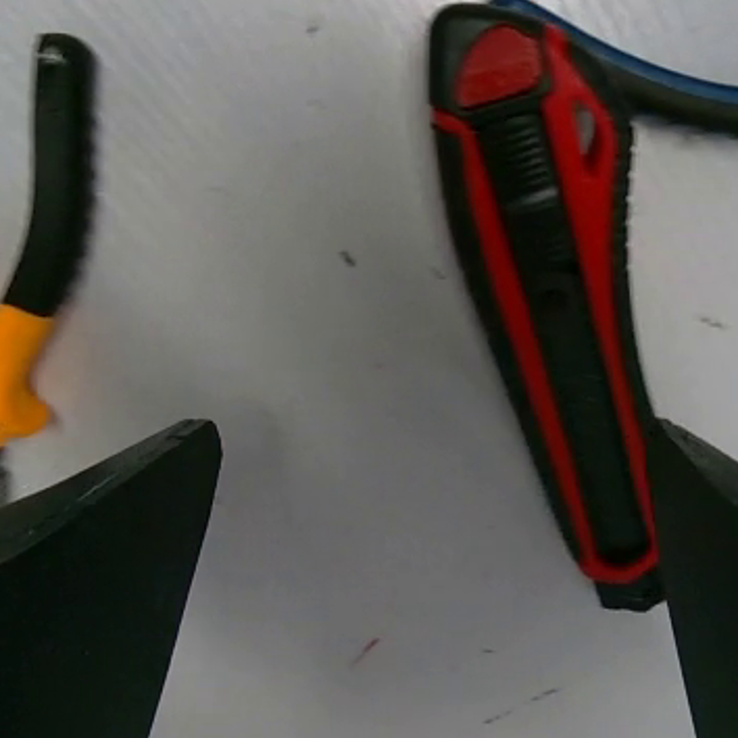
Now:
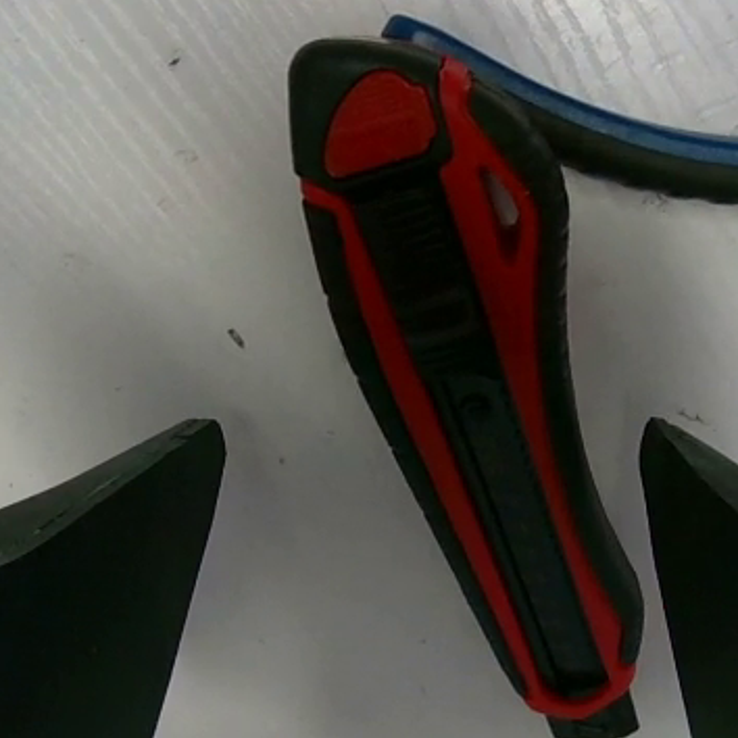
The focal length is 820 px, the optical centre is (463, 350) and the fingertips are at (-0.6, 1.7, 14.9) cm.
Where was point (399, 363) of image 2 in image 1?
[500, 256]
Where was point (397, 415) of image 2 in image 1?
[493, 303]
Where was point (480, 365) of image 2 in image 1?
[562, 260]
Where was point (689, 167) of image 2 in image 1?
[717, 108]
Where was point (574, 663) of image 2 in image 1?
[618, 535]
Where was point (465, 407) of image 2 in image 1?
[547, 299]
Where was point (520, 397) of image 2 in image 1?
[593, 284]
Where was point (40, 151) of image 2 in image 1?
[197, 103]
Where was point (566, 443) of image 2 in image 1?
[626, 329]
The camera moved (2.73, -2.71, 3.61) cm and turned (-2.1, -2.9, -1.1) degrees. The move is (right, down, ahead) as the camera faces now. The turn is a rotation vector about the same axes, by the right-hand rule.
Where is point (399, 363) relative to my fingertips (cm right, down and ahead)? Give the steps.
Match in image 1: (500, 256)
Lens distortion: small
Without the rotation = (500, 256) rotated by (2.1, 2.9, 1.1) degrees = (544, 226)
Parallax in x = 544 - 399 = 145 px
Pixels from centre = 544 - 463 = 81 px
Depth = (focal length · move right - pixels from centre · move ahead) / parallax = (820 · 2.73 - 81 · 3.61) / 145 = (2238.6 - 292.41) / 145 = 1946.19 / 145 = 13.4 cm
Right of the camera = (x - centre x) · depth / focal length = (399 - 463) · 13.4 / 820 = -1.0 cm
Down from the camera = (y - centre y) · depth / focal length = (363 - 350) · 13.4 / 820 = 0.2 cm
From the fingertips = (right, down, depth) - fingertips = (-1.0, 0.2, 13.4) - (-0.6, 1.7, 14.9) = (-0.4, -1.5, -1.5) cm
Is that point where the fingertips would close? no
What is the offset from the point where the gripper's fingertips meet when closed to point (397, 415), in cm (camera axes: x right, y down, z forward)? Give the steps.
Match in image 1: (493, 303)
Lens distortion: small
Without the rotation = (493, 303) rotated by (2.1, 2.9, 1.1) degrees = (536, 274)
Parallax in y = 274 - 415 = -141 px
Pixels from centre = 274 - 350 = -76 px
Depth = (focal length · move down - pixels from centre · move ahead) / parallax = (820 · (-2.71) - (-76) · 3.61) / (-141) = (-2222.2 - (-274.36)) / (-141) = -1947.84 / (-141) = 13.8 cm
Right of the camera = (x - centre x) · depth / focal length = (397 - 463) · 13.8 / 820 = -1.1 cm
Down from the camera = (y - centre y) · depth / focal length = (415 - 350) · 13.8 / 820 = 1.1 cm
From the fingertips = (right, down, depth) - fingertips = (-1.1, 1.1, 13.8) - (-0.6, 1.7, 14.9) = (-0.5, -0.6, -1.1) cm
Is that point where the fingertips would close? maybe
